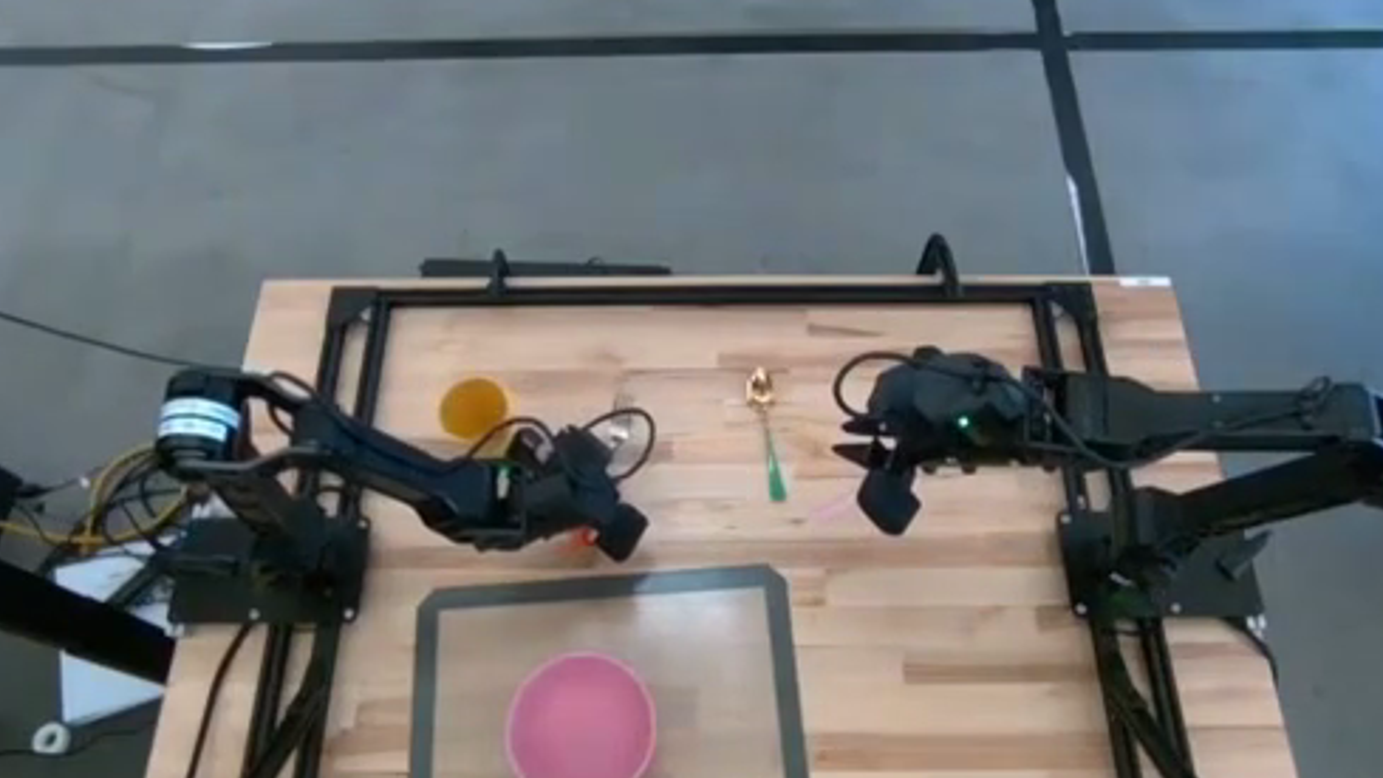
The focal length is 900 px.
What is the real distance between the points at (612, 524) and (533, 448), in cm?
12.4
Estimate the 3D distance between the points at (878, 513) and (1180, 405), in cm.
26.3
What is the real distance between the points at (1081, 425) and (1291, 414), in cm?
14.9
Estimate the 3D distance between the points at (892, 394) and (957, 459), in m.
0.087
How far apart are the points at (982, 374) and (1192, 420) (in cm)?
16.6
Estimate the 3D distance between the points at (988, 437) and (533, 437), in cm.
48.0
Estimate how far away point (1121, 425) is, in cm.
72.0
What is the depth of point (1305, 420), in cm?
68.1
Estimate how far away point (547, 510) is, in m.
0.829
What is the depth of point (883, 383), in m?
0.819
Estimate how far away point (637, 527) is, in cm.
93.4
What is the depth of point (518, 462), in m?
0.994
